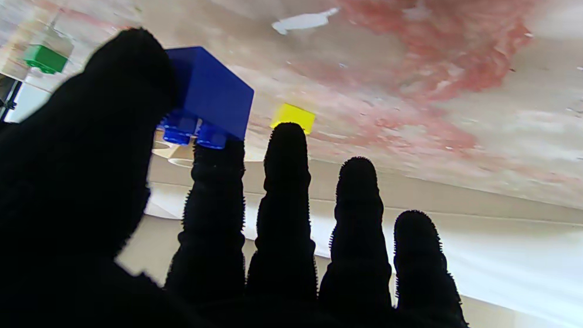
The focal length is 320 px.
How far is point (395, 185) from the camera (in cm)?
42.8
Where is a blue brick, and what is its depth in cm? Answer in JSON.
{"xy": [209, 117], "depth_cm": 11.1}
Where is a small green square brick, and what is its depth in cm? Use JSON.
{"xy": [44, 60], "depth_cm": 34.4}
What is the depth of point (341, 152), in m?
0.415
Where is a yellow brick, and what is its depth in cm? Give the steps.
Location: (290, 114)
Edges: (276, 114), (312, 124)
Apparent span = √((312 − 276)² + (124 − 114)²) = 37 px
Real span ≈ 3.5 cm
Depth = focal length × real span ÷ apparent span = 320 × 3.5 ÷ 37 = 30.3 cm
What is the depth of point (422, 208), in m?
0.406
